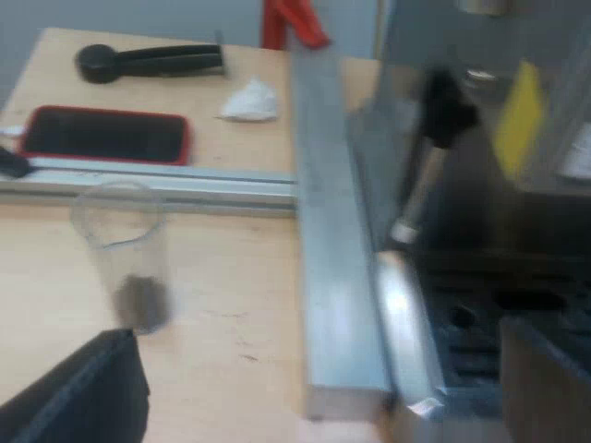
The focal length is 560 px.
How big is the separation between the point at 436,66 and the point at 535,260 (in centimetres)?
18.6

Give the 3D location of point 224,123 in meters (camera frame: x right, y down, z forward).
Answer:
(-0.080, -0.115, 0.573)

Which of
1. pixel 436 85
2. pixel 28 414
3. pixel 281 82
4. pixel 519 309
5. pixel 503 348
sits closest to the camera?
pixel 28 414

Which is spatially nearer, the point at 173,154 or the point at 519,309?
the point at 519,309

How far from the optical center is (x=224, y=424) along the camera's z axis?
1.235 feet

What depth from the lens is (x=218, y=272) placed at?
0.455 m

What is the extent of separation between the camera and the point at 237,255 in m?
0.468

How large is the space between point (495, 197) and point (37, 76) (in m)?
0.471

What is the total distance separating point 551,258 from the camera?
433 mm

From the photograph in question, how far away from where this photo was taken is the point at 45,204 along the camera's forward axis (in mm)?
475

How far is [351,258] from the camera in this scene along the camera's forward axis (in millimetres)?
417

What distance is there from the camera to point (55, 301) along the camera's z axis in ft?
1.376

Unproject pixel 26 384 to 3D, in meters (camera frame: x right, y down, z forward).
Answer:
(-0.184, 0.099, 0.376)

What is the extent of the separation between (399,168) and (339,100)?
18.1 centimetres

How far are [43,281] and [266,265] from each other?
171 millimetres

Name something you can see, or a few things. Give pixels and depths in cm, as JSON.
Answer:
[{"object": "worktop", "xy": [231, 305], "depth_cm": 43.6}]

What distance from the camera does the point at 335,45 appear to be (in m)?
0.602

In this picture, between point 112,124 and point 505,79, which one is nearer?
point 505,79
